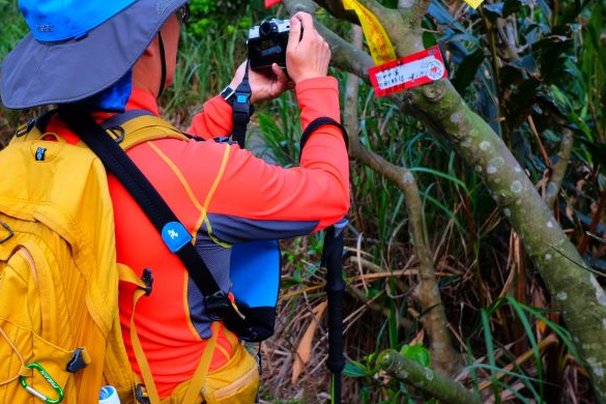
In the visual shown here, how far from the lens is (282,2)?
2.21 metres

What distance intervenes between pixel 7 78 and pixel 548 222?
1.28m

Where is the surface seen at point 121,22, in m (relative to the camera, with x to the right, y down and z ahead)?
(-0.35, -0.35, 1.42)

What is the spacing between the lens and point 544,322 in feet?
8.06

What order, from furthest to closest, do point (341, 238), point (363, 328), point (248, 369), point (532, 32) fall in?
point (363, 328), point (532, 32), point (341, 238), point (248, 369)

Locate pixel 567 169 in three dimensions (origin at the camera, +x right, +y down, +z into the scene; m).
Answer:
(0.97, -0.12, 2.78)

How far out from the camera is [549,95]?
2374 mm

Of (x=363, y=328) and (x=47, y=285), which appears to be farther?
(x=363, y=328)

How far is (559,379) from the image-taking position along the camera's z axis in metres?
2.60

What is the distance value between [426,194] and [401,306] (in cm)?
45

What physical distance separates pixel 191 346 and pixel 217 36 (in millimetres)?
5199

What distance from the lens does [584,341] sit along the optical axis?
1.83 meters

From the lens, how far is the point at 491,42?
2.34 m

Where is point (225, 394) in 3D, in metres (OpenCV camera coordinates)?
(-0.16, 0.40, 1.56)

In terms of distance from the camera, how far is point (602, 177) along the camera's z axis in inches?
105

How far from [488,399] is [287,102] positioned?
5.97 ft

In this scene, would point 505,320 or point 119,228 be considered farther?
point 505,320

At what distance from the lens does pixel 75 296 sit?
4.36ft

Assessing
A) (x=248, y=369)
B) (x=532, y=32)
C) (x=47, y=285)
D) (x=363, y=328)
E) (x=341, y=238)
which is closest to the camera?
(x=47, y=285)

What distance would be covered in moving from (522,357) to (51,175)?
5.78 feet

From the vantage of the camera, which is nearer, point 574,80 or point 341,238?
point 341,238

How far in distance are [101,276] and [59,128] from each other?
341mm

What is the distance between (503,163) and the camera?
1.81 meters
